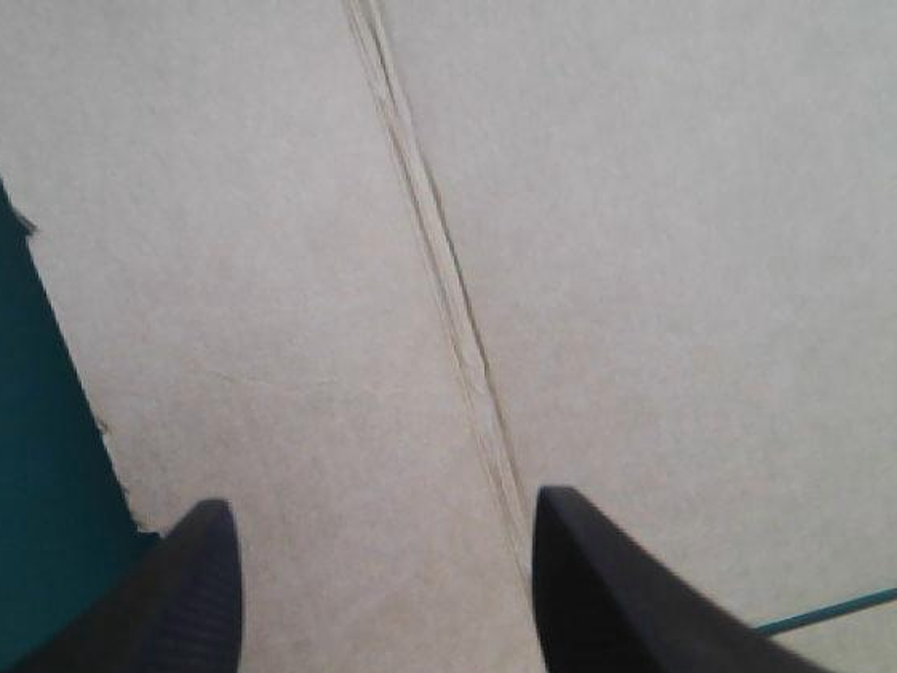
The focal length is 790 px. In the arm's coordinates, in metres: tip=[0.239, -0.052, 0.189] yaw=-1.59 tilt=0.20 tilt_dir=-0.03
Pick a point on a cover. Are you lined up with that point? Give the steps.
Cover: pixel (226, 304)
Going straight down, the gripper lands at: (382, 390)
Offset right in the picture ≈ -0.044 m
Offset up in the picture ≈ 0.027 m
Picture right, in the arm's axes = (cos(yaw), sin(yaw)) = (cos(-1.59), sin(-1.59)) = (-0.019, -1.000)
Picture up, in the arm's axes = (-sin(yaw), cos(yaw)) = (1.000, -0.019)
Move = offset right × picture right + offset up × picture up = -0.044 × (-0.019, -1.000) + 0.027 × (1.000, -0.019) = (0.028, 0.043) m
Goal = tip + move = (0.239, -0.052) + (0.028, 0.043) = (0.267, -0.009) m
Length of the move = √(0.028² + 0.043²) = 0.051 m
Lined up (within 0.02 m)? 0.051 ≥ 0.02, so no
